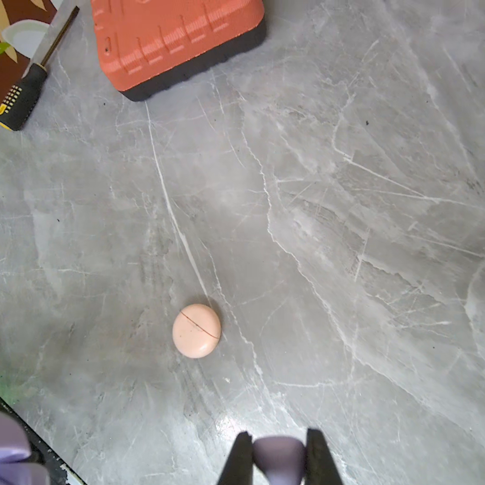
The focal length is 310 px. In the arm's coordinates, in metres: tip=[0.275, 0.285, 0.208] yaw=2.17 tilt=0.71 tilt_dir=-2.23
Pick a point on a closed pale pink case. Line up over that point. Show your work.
Closed pale pink case: at (195, 330)
Going straight down, the gripper lands at: (273, 450)
Error right in the image ~ -0.123 m
Error up in the image ~ 0.040 m
Image right, in the arm's axes = (cos(yaw), sin(yaw)) = (cos(2.17), sin(2.17)) = (-0.564, 0.826)
Image up, in the arm's axes = (-sin(yaw), cos(yaw)) = (-0.826, -0.564)
Move = error right * image right + error up * image up = -0.123 * (-0.564, 0.826) + 0.040 * (-0.826, -0.564) = (0.036, -0.124) m
Target = tip + move = (0.275, 0.285) + (0.036, -0.124) = (0.311, 0.161) m
Distance to move = sqrt(0.036**2 + (-0.124)**2) = 0.129 m
Lined up to begin with (within 0.02 m)? 0.129 >= 0.02, so no
